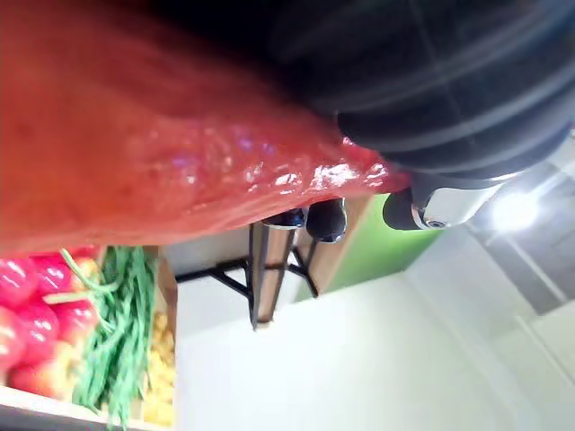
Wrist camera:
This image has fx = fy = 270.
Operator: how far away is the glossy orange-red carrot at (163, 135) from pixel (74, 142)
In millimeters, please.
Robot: Just about 17 mm.
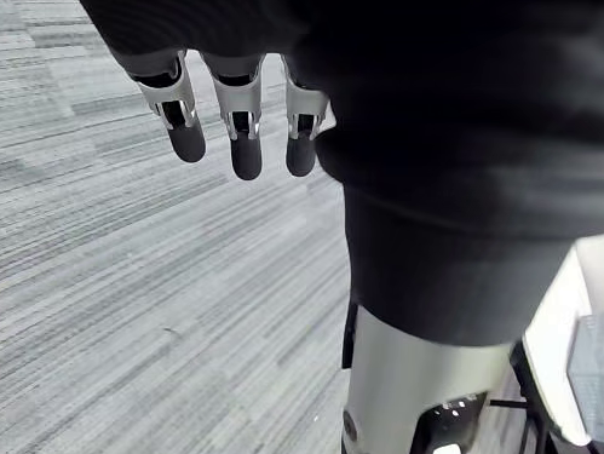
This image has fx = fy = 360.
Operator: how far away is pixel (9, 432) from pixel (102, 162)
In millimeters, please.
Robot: Just about 402 mm.
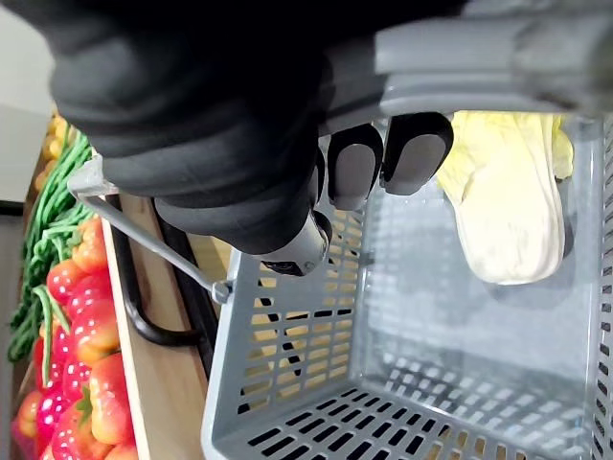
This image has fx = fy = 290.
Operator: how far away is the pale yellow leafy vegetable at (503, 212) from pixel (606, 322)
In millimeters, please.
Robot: Just about 102 mm.
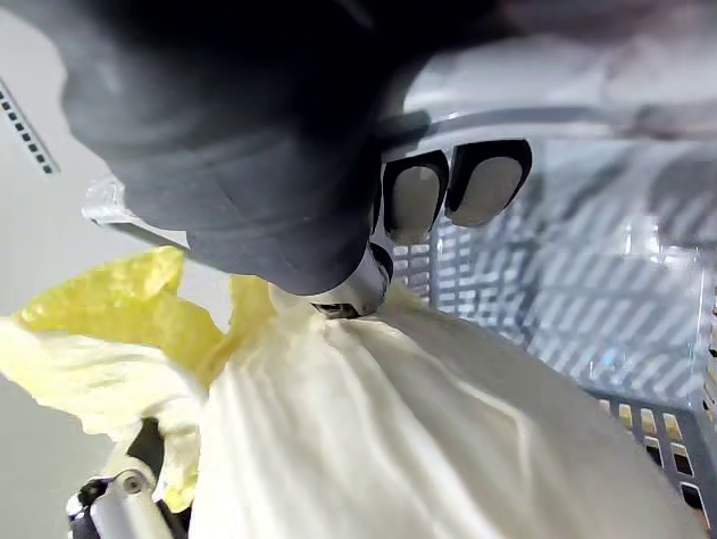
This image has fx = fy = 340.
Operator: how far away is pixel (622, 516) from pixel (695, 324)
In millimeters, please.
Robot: Just about 289 mm.
